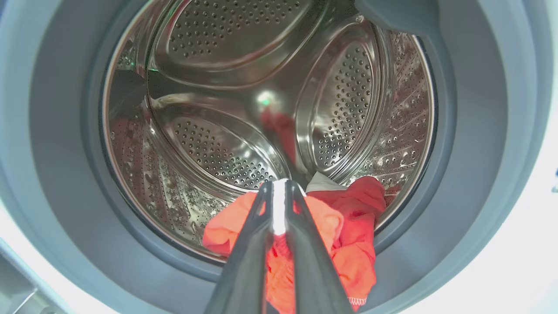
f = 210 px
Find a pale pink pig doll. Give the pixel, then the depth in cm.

I can't answer that: there isn't a pale pink pig doll in the photo.

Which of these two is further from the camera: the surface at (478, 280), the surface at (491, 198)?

The surface at (478, 280).

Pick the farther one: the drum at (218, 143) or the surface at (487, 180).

The drum at (218, 143).

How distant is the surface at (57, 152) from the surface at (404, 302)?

Around 27.6cm.

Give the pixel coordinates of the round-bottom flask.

I don't see the round-bottom flask anywhere in the frame.

